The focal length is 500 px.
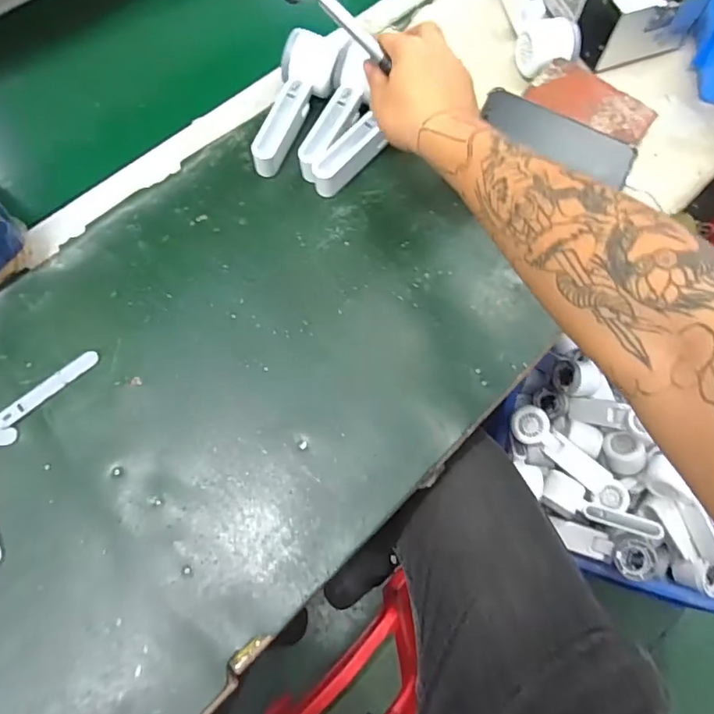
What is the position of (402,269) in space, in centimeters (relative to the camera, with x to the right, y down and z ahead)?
(4.7, -9.0, 50.3)

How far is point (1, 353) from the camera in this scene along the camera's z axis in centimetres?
47.4

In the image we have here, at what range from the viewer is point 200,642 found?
407 mm

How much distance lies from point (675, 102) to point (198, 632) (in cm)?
73.0

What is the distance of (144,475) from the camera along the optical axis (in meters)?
0.444

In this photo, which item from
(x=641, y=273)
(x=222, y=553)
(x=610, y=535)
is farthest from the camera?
(x=610, y=535)

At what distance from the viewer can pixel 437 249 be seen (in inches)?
20.11

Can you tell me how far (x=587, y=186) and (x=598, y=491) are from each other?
596mm

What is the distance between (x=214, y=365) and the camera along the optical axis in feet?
1.557

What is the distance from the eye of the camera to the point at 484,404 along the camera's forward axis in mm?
459

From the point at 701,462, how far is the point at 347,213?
0.391 m

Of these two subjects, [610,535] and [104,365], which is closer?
[104,365]

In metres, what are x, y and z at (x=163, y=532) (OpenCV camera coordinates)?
(-0.155, 0.140, 0.428)

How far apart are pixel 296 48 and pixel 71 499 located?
483 mm

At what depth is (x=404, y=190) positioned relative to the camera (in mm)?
531

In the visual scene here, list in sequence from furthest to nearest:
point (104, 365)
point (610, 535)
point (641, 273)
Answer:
1. point (610, 535)
2. point (104, 365)
3. point (641, 273)

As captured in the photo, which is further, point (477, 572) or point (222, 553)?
point (477, 572)

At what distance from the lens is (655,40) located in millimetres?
553

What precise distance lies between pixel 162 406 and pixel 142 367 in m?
0.042

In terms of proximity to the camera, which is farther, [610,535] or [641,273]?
[610,535]

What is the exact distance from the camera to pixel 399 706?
0.627m

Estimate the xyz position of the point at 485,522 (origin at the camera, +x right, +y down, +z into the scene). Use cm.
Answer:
(12.3, 15.3, 48.1)

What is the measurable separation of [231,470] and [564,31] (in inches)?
23.01
